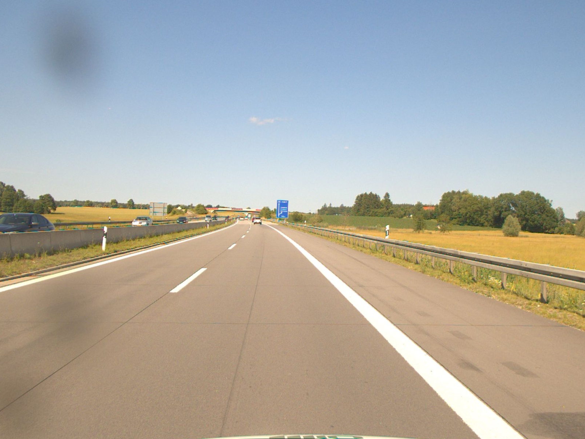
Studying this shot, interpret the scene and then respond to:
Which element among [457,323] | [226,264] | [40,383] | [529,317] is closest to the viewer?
[40,383]

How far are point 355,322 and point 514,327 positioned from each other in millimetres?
2278

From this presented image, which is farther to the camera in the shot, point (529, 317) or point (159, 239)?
point (159, 239)

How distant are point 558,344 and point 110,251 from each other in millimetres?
20794

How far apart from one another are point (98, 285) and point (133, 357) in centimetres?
727

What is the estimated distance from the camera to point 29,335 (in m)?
7.64

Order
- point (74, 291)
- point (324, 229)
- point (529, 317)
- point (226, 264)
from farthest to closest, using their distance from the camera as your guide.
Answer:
point (324, 229), point (226, 264), point (74, 291), point (529, 317)

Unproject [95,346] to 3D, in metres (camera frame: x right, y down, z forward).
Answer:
(-2.34, 1.45, 7.00)

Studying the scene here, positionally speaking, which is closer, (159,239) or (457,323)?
(457,323)

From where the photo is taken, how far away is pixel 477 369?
6134mm

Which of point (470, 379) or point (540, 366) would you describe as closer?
point (470, 379)

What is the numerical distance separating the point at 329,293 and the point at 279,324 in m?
3.70

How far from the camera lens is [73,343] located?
23.5 feet

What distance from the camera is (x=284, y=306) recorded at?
1037 cm

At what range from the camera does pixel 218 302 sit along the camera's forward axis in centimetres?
1078

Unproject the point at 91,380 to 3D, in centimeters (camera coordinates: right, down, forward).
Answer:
(-189, 144, 554)

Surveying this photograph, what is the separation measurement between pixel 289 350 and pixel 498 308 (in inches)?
196

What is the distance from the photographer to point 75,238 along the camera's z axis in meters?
24.3

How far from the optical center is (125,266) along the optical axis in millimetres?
18564

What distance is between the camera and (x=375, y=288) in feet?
43.3

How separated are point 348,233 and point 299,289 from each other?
25.5 m

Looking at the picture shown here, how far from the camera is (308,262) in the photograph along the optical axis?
20842mm

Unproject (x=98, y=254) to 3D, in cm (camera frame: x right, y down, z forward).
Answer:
(-762, 133, 2311)
